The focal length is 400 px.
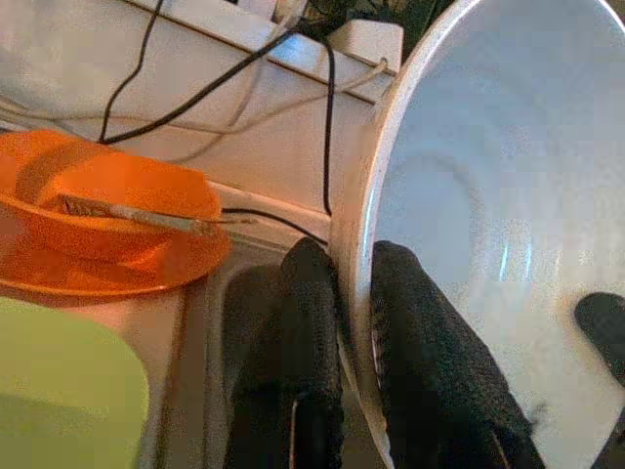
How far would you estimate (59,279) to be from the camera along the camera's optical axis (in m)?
0.269

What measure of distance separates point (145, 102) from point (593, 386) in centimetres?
46.1

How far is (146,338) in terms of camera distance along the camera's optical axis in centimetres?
26.4

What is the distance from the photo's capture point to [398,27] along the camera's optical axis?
452 mm

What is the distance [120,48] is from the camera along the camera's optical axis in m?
0.418

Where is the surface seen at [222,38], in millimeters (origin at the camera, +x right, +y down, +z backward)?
(-101, -214, -433)

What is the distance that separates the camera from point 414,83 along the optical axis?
0.076 meters

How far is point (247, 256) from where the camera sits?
0.434 m

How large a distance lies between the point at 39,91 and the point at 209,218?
0.852ft

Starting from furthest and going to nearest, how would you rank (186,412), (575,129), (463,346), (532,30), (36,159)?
1. (36,159)
2. (186,412)
3. (575,129)
4. (532,30)
5. (463,346)

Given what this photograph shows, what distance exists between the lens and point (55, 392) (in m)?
0.188

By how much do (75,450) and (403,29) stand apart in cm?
48.4

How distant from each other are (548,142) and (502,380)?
130 millimetres

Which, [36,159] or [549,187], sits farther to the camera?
[36,159]

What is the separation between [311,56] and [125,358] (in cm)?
37.3

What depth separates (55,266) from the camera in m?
0.273

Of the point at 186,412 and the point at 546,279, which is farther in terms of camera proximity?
the point at 186,412

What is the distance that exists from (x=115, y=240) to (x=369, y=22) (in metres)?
0.352

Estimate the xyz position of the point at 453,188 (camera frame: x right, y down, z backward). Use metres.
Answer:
(0.054, -0.018, -0.155)

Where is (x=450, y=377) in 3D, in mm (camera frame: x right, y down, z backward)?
(20, 21, -59)

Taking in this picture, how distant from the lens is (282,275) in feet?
0.249

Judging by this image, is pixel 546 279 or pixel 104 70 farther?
pixel 104 70

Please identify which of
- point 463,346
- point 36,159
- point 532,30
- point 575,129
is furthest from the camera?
point 36,159
